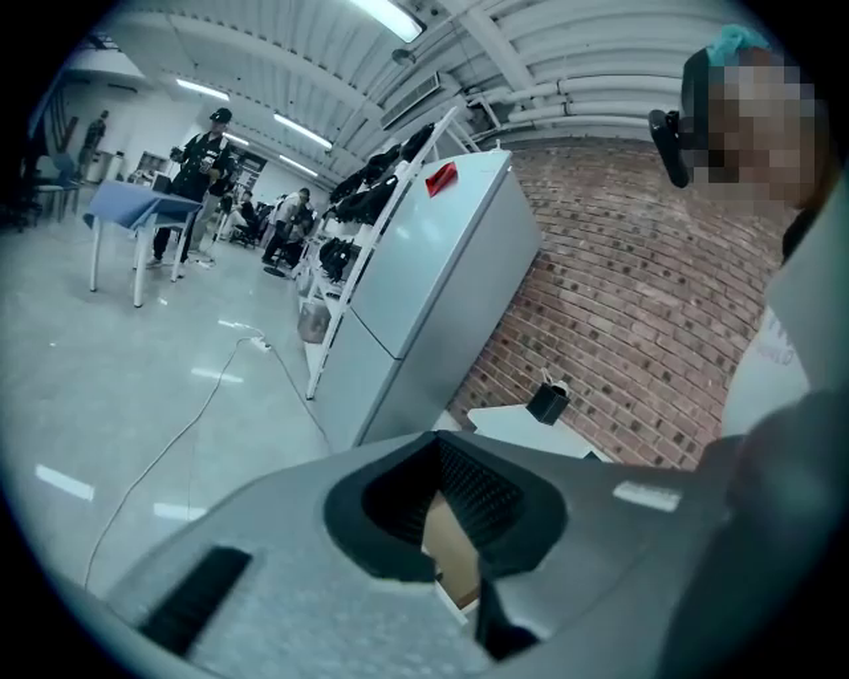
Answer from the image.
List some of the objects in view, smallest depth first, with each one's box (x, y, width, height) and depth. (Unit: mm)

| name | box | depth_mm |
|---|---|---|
| white table | [468, 404, 144, 58] | 500 |
| black pen holder | [527, 383, 42, 41] | 610 |
| white refrigerator | [314, 151, 227, 301] | 620 |
| red cloth | [426, 162, 32, 36] | 675 |
| white metal rack | [293, 107, 186, 292] | 1199 |

